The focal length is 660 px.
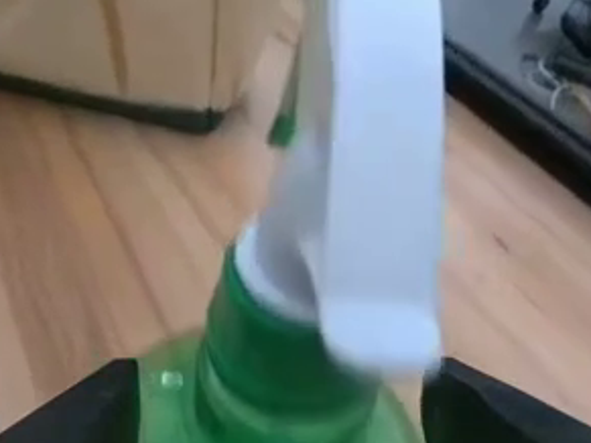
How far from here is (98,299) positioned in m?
0.244

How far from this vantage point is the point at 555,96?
237.8 cm

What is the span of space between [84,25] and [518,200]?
22.6 centimetres

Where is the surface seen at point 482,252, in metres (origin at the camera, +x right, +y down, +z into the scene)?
(0.083, 0.015, 0.307)

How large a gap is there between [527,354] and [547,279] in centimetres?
4.9

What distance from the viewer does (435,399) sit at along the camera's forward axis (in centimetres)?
10.3

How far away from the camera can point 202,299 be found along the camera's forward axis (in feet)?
0.834

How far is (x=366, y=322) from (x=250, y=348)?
34 mm

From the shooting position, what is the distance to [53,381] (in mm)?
212

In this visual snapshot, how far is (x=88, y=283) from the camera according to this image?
249 millimetres

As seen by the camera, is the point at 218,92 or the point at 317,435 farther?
the point at 218,92

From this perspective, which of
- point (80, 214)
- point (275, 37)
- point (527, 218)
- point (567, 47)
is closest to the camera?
point (80, 214)

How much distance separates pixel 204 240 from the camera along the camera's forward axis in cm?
27.9

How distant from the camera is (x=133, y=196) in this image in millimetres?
293

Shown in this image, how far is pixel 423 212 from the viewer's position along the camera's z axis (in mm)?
78

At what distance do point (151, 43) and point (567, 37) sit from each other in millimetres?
2713

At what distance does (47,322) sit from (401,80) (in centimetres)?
18.9

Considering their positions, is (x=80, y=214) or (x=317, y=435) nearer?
(x=317, y=435)

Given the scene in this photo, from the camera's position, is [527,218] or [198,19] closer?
[198,19]

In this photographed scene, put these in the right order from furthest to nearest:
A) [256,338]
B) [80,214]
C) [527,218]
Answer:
[527,218] > [80,214] > [256,338]

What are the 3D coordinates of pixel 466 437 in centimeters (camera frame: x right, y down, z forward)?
(2.3, 3.0, 9.2)

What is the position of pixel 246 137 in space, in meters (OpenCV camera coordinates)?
(-0.027, -0.043, 0.345)

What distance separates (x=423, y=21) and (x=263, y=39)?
0.254m
